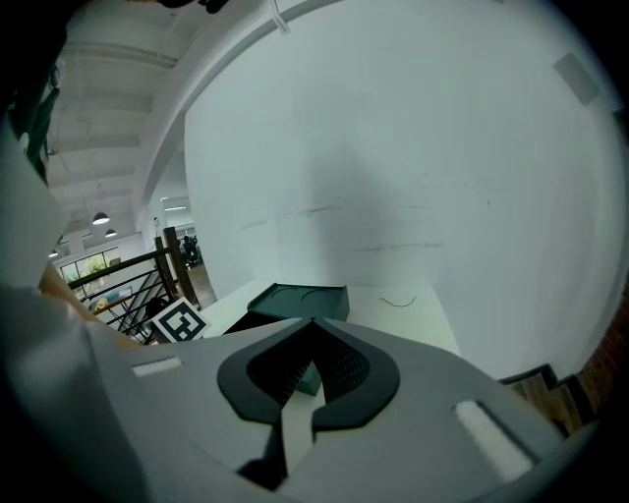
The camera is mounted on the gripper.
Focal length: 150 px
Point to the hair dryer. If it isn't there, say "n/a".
n/a
Estimate, in the real 3D scene, the distance from the box at pixel [296, 298] to the point at [203, 176]. If it isn't there, say "n/a".
approximately 913 mm
